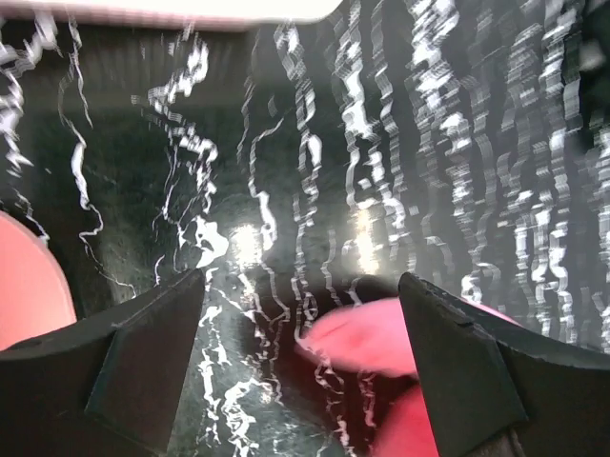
Question: depth of the spot at pixel 360,109 relative to the spot at pixel 572,354, how much more
A: 11.9 inches B: 8.1 inches
Answer: A

Question: Of the spot at pixel 543,249 and the spot at pixel 326,188, which is a longer way from the camera?
A: the spot at pixel 543,249 B: the spot at pixel 326,188
Answer: A

Question: Which lies at a shorter distance from the camera: the spot at pixel 461,221 or the spot at pixel 313,197?
A: the spot at pixel 313,197 B: the spot at pixel 461,221
Answer: A

